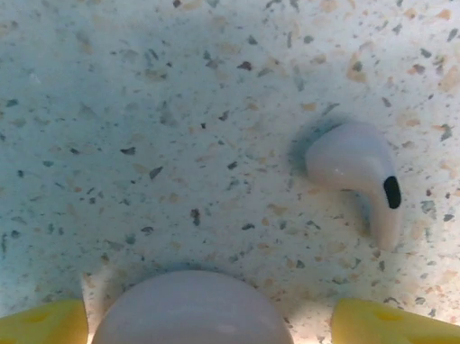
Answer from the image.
Side of the pale pink earbud seen at column 355, row 187 the gripper is on (as seen in the image): left
Given the location of the pale pink earbud seen at column 355, row 187, the move that brings the round charging case seen at column 191, row 336 there in camera terms is 3.4 cm to the right, 3.1 cm up and 0.1 cm back.
